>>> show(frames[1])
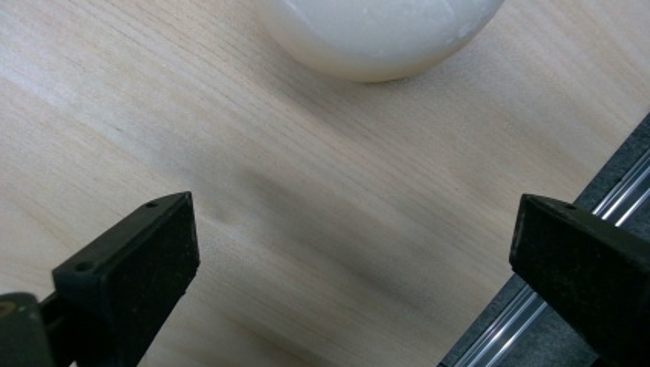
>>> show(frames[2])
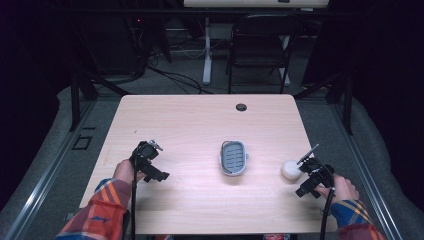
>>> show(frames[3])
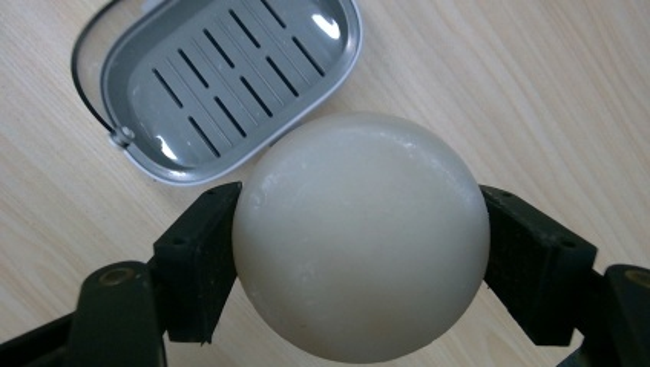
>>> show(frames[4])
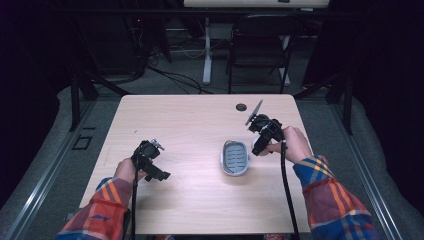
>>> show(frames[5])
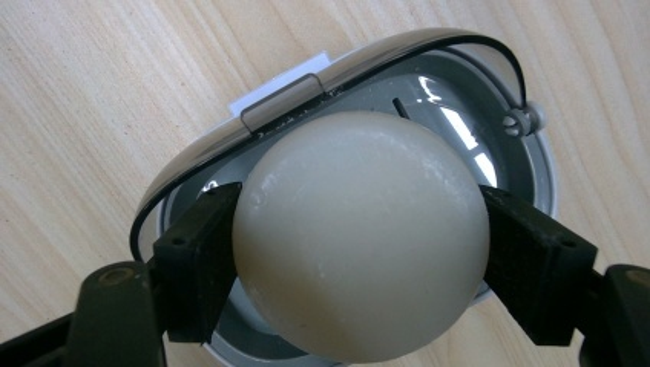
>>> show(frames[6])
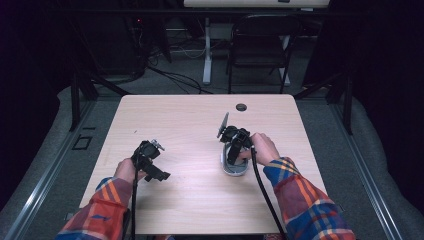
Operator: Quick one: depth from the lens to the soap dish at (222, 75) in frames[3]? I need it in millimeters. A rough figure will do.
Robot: 185
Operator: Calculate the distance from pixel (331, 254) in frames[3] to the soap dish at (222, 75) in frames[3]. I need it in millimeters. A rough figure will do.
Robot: 145
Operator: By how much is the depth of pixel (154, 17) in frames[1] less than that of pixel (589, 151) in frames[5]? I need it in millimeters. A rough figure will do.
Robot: 52
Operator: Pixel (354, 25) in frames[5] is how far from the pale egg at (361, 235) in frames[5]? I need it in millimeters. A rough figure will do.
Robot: 101
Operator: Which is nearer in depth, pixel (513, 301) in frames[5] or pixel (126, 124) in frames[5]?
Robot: pixel (513, 301) in frames[5]
